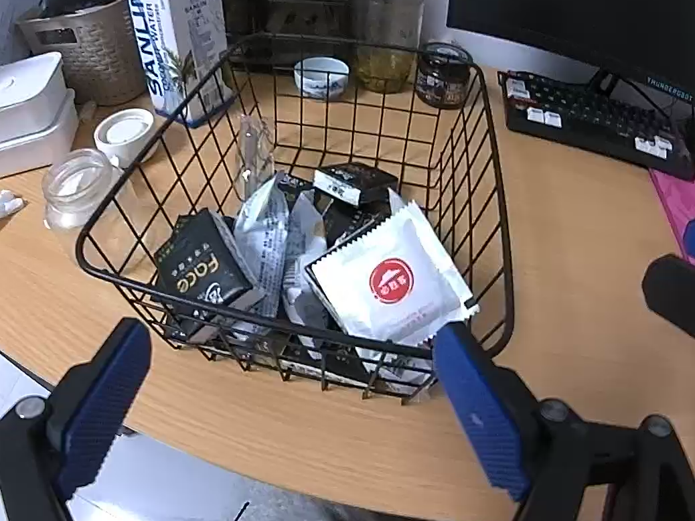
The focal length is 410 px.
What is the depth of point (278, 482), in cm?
20.9
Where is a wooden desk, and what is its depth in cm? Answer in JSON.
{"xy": [575, 224], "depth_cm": 33.5}
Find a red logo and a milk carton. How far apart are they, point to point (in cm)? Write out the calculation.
Red logo: at (388, 283), depth: about 19.2 cm
Milk carton: at (180, 29), depth: about 37.1 cm
Gap in the image plane: about 26.6 cm
Depth gap = 37.1 - 19.2 = 17.9 cm
Total distance = sqrt(gap in the image plane^2 + depth gap^2) = sqrt(26.6^2 + 17.9^2) = 32.1 cm
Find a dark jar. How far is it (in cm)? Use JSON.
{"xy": [441, 84], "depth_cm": 44.3}
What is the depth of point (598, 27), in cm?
30.1
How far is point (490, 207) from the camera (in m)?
0.356
